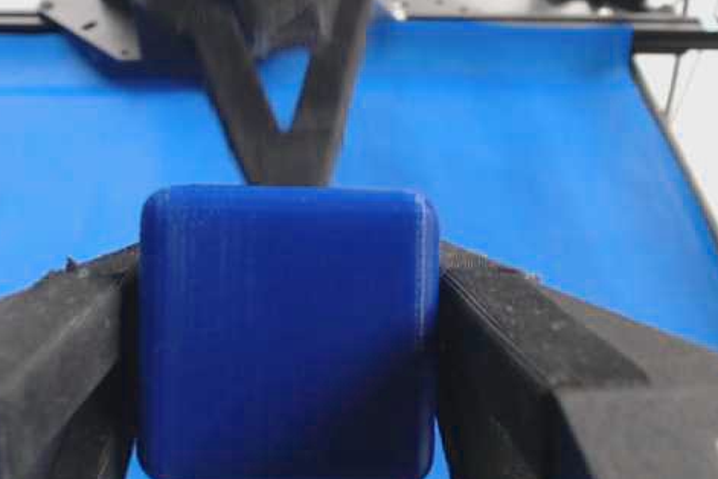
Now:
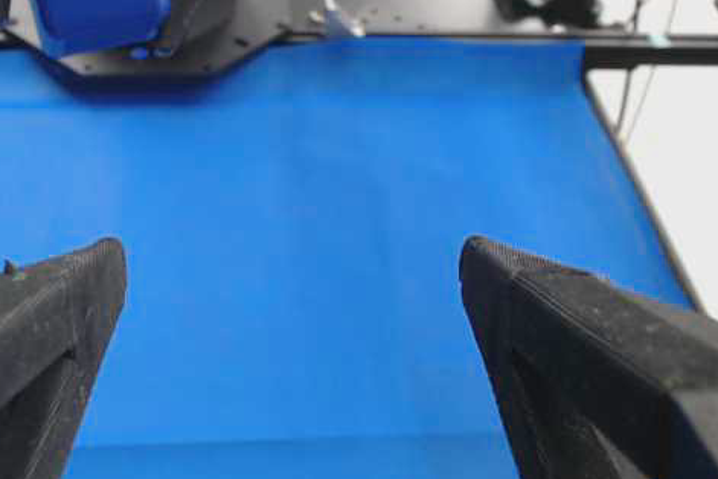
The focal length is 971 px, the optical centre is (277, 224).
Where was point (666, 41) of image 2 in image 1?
[716, 25]
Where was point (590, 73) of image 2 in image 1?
[638, 58]
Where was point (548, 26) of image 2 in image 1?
[594, 9]
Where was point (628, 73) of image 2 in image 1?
[677, 58]
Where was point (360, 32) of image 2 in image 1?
[401, 16]
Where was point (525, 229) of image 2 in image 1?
[571, 219]
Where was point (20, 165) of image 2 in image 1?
[56, 152]
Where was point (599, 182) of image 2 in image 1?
[648, 171]
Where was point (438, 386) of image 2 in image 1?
hidden
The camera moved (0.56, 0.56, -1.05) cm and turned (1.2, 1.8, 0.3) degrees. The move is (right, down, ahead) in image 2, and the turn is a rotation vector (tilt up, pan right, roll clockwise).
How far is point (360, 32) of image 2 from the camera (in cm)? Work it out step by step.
In image 1: (401, 16)
Lens distortion: small
Corrected for the turn = (401, 16) rotated by (-1.2, -1.8, -0.3) degrees = (369, 37)
Disparity in x = 369 - 360 = 9 px, too small to triangulate
Depth ~ 70.4 cm
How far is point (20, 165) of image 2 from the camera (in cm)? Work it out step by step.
In image 1: (56, 152)
Lens distortion: small
Corrected for the turn = (56, 152) rotated by (-1.2, -1.8, -0.3) degrees = (24, 173)
Disparity in y = 173 - 165 = 8 px, too small to triangulate
Depth ~ 60.7 cm
